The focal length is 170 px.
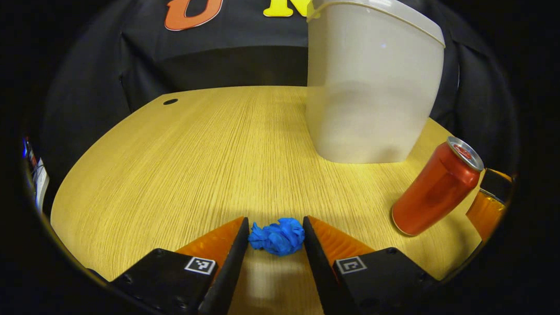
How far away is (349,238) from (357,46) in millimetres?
191

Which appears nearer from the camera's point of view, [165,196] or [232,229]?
[232,229]

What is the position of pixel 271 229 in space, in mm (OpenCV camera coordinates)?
(-7, 65, 121)

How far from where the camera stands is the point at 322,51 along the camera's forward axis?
0.15 m

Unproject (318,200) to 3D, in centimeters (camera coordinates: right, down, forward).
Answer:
(4.1, 5.1, 16.7)

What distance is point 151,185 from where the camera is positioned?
0.16m

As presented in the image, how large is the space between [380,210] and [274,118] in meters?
0.26

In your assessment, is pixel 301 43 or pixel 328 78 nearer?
pixel 328 78

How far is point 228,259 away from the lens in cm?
7.9

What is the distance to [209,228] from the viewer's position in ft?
0.43

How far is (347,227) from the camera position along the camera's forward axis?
0.14 m

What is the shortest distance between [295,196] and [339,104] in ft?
0.41

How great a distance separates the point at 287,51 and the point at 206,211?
567mm

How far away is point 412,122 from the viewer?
0.17 meters

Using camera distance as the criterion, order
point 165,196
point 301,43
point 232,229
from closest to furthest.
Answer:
point 232,229
point 165,196
point 301,43

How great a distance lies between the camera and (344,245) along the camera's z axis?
3.60 inches

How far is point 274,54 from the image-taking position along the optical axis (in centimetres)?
46.0

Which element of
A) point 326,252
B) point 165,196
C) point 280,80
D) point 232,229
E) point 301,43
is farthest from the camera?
point 280,80

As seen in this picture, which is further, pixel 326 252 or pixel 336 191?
pixel 336 191

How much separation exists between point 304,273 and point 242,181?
0.416 feet

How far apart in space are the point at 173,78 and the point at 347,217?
0.73m

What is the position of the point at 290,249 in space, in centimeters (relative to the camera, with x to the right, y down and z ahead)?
(0.9, 8.3, 11.2)

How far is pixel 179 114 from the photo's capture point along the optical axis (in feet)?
1.10
